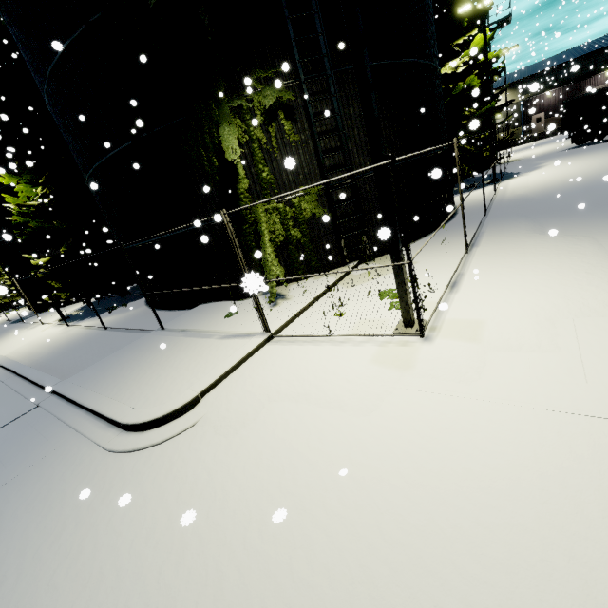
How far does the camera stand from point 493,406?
386 cm

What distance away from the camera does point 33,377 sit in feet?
30.7

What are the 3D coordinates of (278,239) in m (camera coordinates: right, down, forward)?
(-0.86, -2.19, 10.40)

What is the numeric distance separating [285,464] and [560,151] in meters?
34.8

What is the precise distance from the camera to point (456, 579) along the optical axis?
2.42 meters

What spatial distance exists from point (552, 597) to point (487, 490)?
2.73ft

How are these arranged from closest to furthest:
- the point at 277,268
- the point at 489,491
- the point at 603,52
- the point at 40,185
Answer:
the point at 489,491 → the point at 277,268 → the point at 40,185 → the point at 603,52

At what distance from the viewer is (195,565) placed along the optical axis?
310 cm

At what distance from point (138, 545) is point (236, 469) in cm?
128

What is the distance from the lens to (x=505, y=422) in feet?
11.8

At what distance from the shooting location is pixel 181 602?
9.28 feet

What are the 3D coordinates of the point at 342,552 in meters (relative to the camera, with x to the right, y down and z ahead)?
(0.36, 2.31, 2.83)

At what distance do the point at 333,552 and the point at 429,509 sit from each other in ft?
3.29

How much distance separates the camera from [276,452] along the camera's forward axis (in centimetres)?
418

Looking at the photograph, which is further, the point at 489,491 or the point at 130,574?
the point at 130,574

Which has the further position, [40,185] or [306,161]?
[40,185]

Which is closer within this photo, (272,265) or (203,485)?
(203,485)

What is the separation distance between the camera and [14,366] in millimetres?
11289

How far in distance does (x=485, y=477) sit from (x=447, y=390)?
1.34 metres

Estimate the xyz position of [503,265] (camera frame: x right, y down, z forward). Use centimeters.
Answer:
(489, -95, 747)

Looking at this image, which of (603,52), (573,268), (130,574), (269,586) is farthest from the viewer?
(603,52)

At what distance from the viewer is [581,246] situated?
724 cm

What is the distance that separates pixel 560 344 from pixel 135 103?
1021cm
